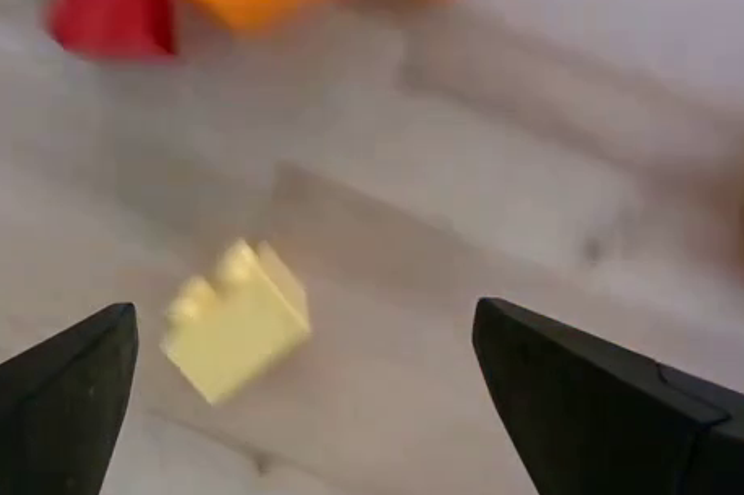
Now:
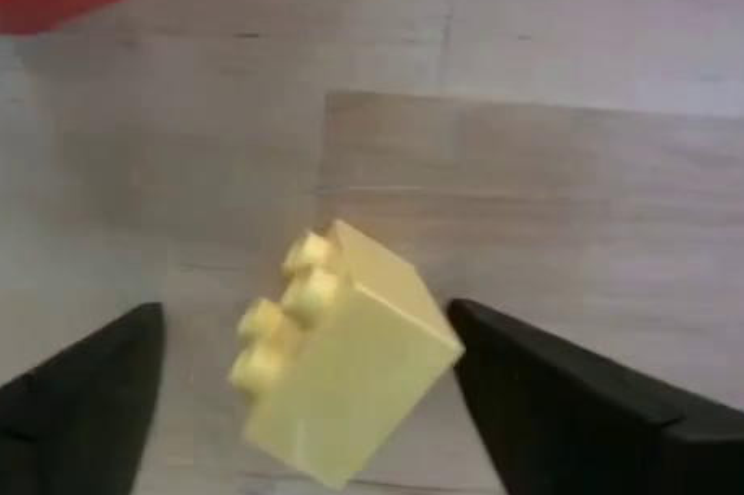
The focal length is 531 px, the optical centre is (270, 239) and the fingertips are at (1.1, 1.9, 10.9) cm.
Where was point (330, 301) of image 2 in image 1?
[242, 284]
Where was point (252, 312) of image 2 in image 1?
[193, 277]
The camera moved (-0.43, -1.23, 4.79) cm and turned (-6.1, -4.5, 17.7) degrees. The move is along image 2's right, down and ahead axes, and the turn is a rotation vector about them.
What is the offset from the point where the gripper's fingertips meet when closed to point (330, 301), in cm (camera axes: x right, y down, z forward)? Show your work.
Match in image 1: (242, 284)
Lens distortion: small
Corrected for the turn = (242, 284) rotated by (6.1, 4.5, -17.7) degrees = (289, 228)
Parallax in y = 228 - 301 = -73 px
Pixels from centre = 228 - 239 = -11 px
Depth = (focal length * move down - pixels from centre * move ahead) / parallax = (531 * (-1.23) - (-11) * 4.79) / (-73) = (-653.13 - (-52.69)) / (-73) = -600.44 / (-73) = 8.2 cm
Right of the camera = (x - centre x) * depth / focal length = (330 - 270) * 8.2 / 531 = 0.9 cm
Down from the camera = (y - centre y) * depth / focal length = (301 - 239) * 8.2 / 531 = 1.0 cm
From the fingertips = (right, down, depth) - fingertips = (0.9, 1.0, 8.2) - (1.1, 1.9, 10.9) = (-0.2, -0.9, -2.7) cm
Would the fingertips close on that exact spot? maybe
